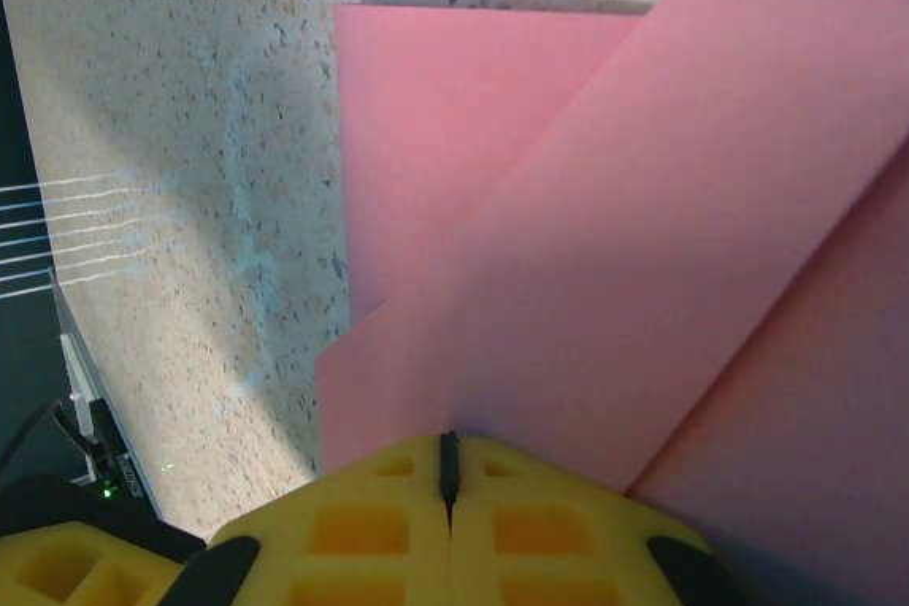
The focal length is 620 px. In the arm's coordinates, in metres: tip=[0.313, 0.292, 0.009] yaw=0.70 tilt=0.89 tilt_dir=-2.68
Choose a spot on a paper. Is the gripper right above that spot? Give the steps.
Paper: at (576, 316)
Spot straight below the gripper: (471, 460)
Offset right in the picture ≈ 0.020 m
Offset up in the picture ≈ 0.032 m
Picture right, in the arm's axes = (cos(yaw), sin(yaw)) = (cos(0.70), sin(0.70)) = (0.765, 0.644)
Picture up, in the arm's axes = (-sin(yaw), cos(yaw)) = (-0.644, 0.765)
Move = offset right × picture right + offset up × picture up = 0.020 × (0.765, 0.644) + 0.032 × (-0.644, 0.765) = (-0.005, 0.037) m
Goal = tip + move = (0.313, 0.292) + (-0.005, 0.037) = (0.308, 0.329) m
Length of the move = √((-0.005)² + 0.037²) = 0.037 m
Lined up (within 0.02 m)? 0.037 ≥ 0.02, so no
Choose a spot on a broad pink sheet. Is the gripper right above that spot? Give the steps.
Broad pink sheet: at (449, 91)
Spot straight below the gripper: (471, 460)
Offset right in the picture ≈ -0.002 m
Offset up in the picture ≈ 0.055 m
Picture right, in the arm's axes = (cos(yaw), sin(yaw)) = (cos(0.70), sin(0.70)) = (0.765, 0.644)
Picture up, in the arm's axes = (-sin(yaw), cos(yaw)) = (-0.644, 0.765)
Move = offset right × picture right + offset up × picture up = -0.002 × (0.765, 0.644) + 0.055 × (-0.644, 0.765) = (-0.037, 0.041) m
Goal = tip + move = (0.313, 0.292) + (-0.037, 0.041) = (0.276, 0.333) m
Length of the move = √((-0.037)² + 0.041²) = 0.055 m
Lined up (within 0.02 m)? 0.055 ≥ 0.02, so no
